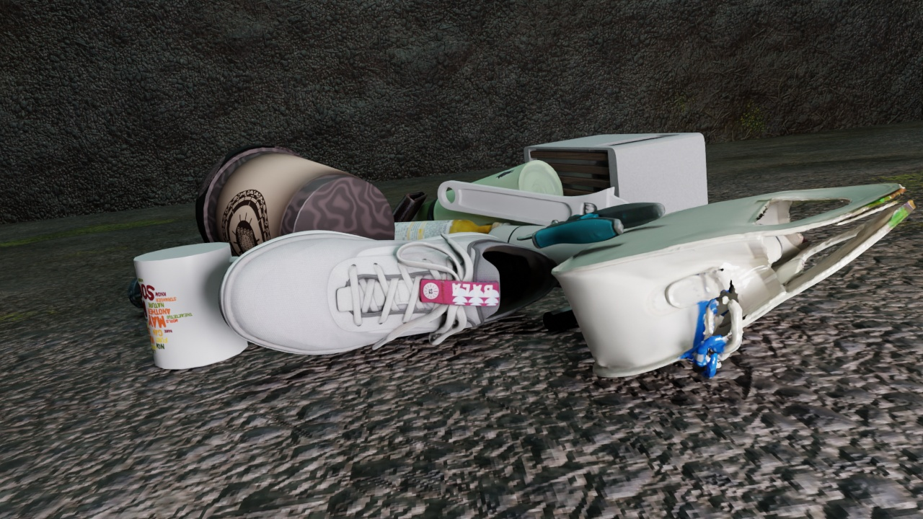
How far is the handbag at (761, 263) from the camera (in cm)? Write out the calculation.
Opposite edges: (587, 341), (912, 201)
Real size ≈ 22.7 cm
Size in the image = √((912 - 587)² + (341 - 201)²) = 354 px
Focal length ≈ 660 px
Distance = focal length · real size / size in the image = 660 · 22.7 / 354 = 42.3 cm
